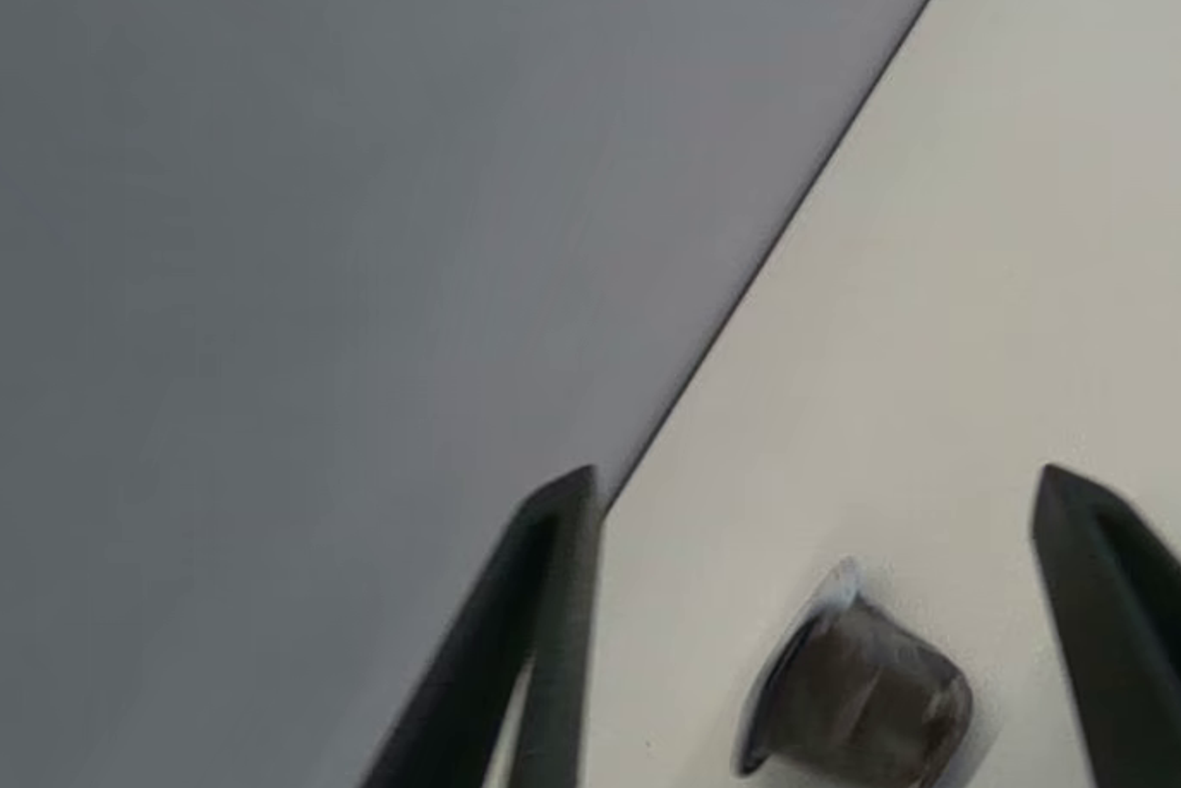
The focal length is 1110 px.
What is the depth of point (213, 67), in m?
0.14
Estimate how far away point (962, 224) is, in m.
0.20
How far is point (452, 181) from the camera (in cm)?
16.9
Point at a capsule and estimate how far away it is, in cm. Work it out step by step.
Position in the image: (859, 701)
Opposite edges: (775, 662), (938, 782)
Apparent span = sqrt((938 - 775)^2 + (782 - 662)^2) = 202 px
True span ≈ 2.9 cm
Distance = focal length * true span / apparent span = 1110 * 2.9 / 202 = 15.9 cm
